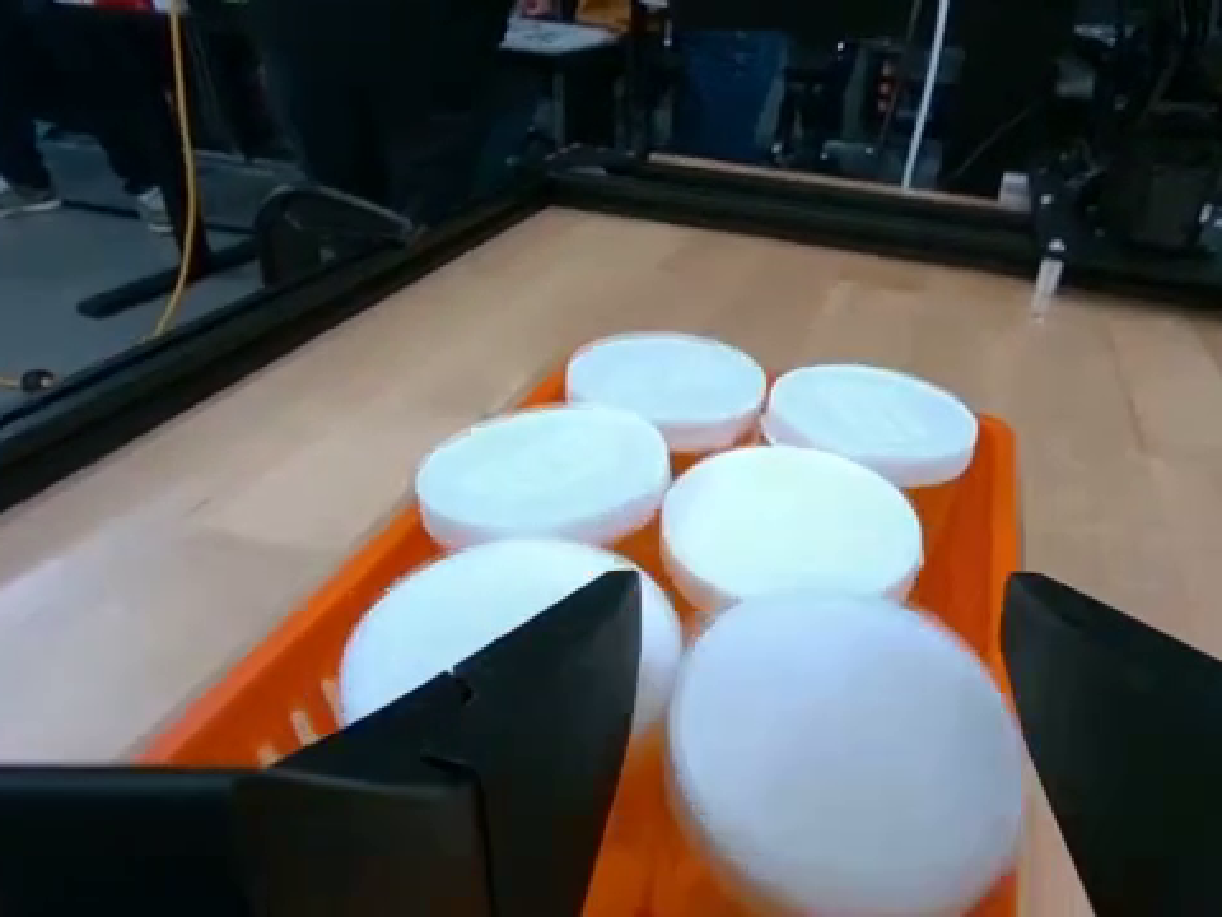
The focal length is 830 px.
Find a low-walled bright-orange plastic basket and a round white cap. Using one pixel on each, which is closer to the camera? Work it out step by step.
Low-walled bright-orange plastic basket: at (260, 714), depth: about 12.7 cm
Round white cap: at (553, 472), depth: about 15.6 cm
Depths: 12.7 < 15.6
Answer: low-walled bright-orange plastic basket
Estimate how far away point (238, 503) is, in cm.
24.4
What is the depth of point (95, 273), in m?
2.392
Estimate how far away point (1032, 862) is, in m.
0.165
